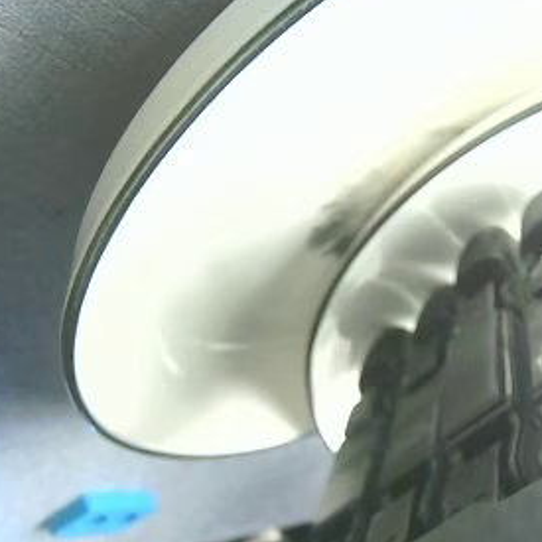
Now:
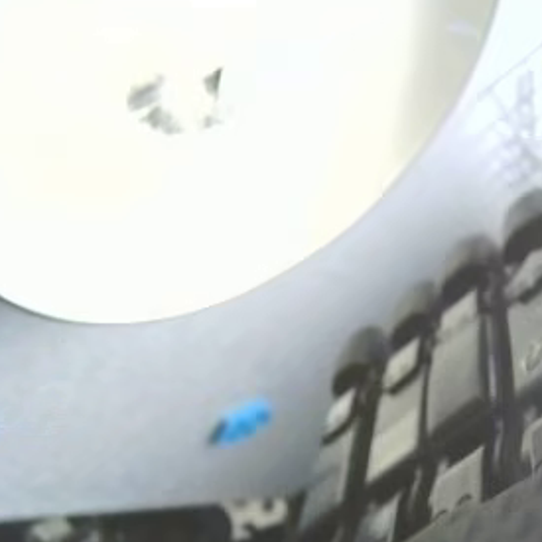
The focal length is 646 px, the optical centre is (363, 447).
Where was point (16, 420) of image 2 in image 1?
[180, 486]
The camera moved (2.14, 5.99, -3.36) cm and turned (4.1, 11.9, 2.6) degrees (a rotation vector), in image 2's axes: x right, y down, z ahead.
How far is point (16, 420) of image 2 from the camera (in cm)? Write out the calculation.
Same point in image 1: (180, 486)
Lens distortion: small
Corrected for the turn = (180, 486) rotated by (-4.1, -11.9, -2.6) degrees = (25, 551)
Parallax in y = 551 - 420 = 131 px
Pixels from centre = 551 - 447 = 104 px
Depth = (focal length * move down - pixels from centre * move ahead) / parallax = (646 * 5.99 - 104 * (-3.36)) / 131 = (3869.54 - (-349.44)) / 131 = 4218.98 / 131 = 32.2 cm
